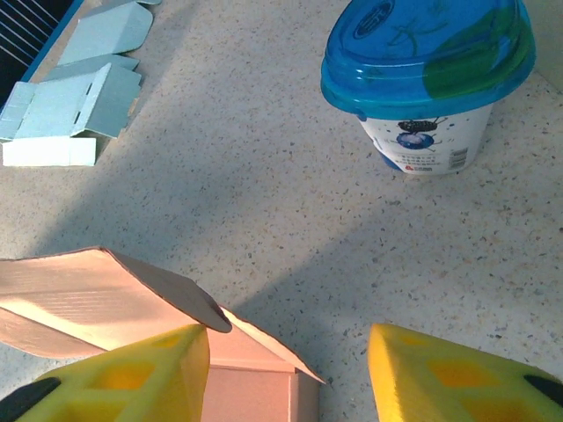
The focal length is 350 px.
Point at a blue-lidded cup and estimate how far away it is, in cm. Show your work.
Location: (427, 79)
Opposite edges: (320, 87), (517, 87)
Apparent size = 517 - 320 = 197 px
True size ≈ 9.3 cm
Distance from the camera = focal length × true size / apparent size = 350 × 9.3 / 197 = 16.5 cm
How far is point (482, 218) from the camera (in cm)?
21.9
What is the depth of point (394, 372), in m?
0.072
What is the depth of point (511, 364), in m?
0.067
